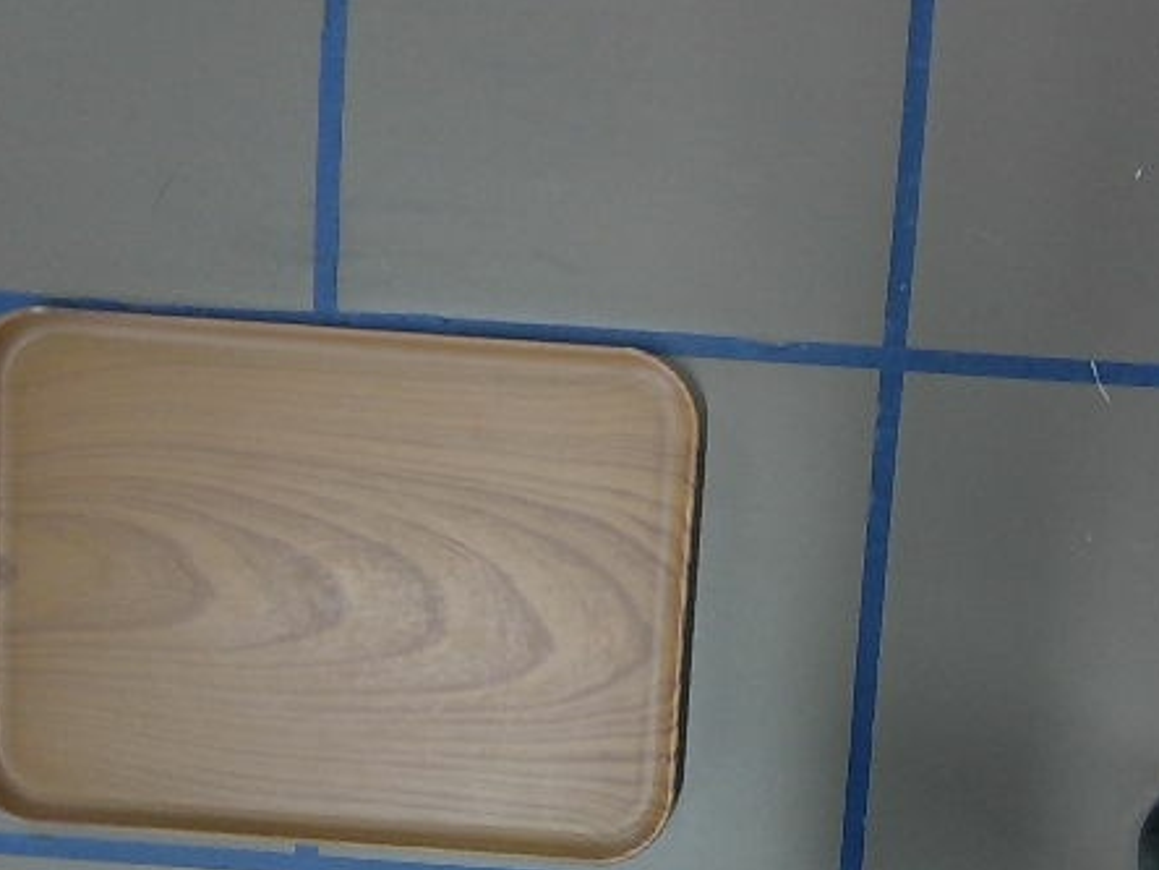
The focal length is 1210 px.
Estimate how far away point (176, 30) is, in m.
0.506
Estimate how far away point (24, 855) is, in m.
0.543
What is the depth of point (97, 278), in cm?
51.7
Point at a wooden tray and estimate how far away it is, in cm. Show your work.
Location: (314, 583)
Edges: (306, 836), (342, 330)
Size in the image = √((342 - 306)² + (836 - 330)²) = 507 px
True size ≈ 22.4 cm
Depth = focal length × true size / size in the image = 1210 × 22.4 / 507 = 53.5 cm
